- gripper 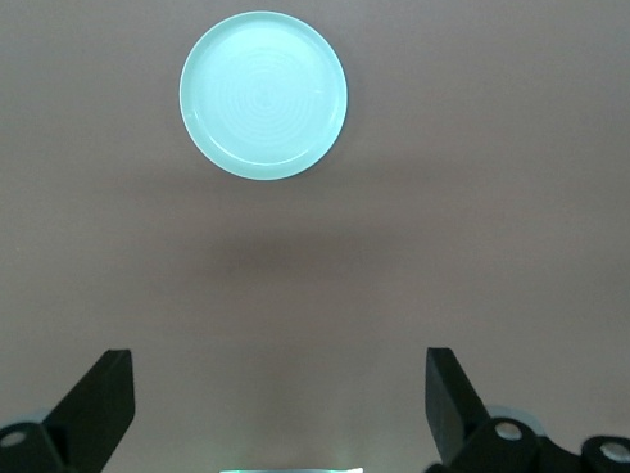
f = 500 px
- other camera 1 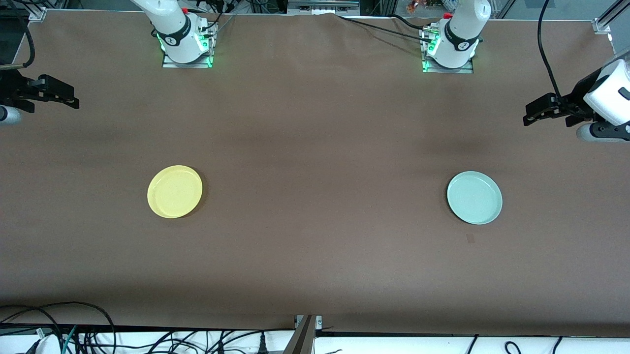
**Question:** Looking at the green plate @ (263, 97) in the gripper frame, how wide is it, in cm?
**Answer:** 19cm or so.

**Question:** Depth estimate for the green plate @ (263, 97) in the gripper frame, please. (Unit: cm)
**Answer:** It's about 56cm away.

